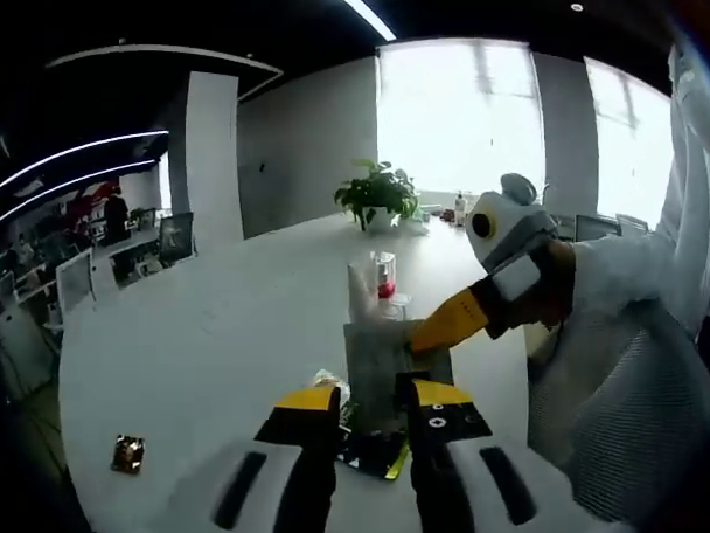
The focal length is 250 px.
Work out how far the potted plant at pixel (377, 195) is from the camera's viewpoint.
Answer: 104.7 cm.
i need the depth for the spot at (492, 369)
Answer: 30.4 cm.
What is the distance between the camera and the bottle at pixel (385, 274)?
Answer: 30.5 cm.
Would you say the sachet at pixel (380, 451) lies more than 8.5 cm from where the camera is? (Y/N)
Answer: Y.
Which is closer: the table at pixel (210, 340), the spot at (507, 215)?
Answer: The spot at (507, 215).
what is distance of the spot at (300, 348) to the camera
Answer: 38.5 cm.
